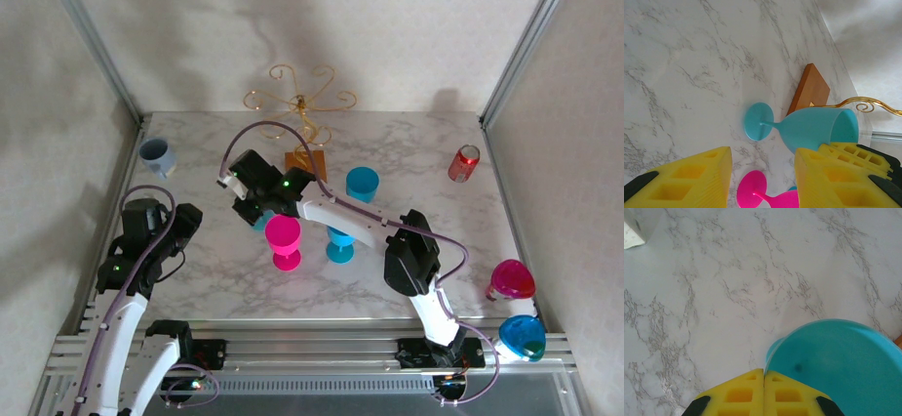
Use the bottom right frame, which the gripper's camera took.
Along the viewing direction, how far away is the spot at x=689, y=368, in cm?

Around 24.6 cm.

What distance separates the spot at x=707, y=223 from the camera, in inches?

The spot at x=707, y=223 sits about 12.0 in away.

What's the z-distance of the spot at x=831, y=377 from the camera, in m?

About 0.127 m from the camera.

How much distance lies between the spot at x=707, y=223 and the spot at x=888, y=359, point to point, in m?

It comes to 0.329 m.

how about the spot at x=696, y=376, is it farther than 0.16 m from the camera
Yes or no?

Yes

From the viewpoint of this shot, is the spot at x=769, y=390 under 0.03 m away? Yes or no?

No

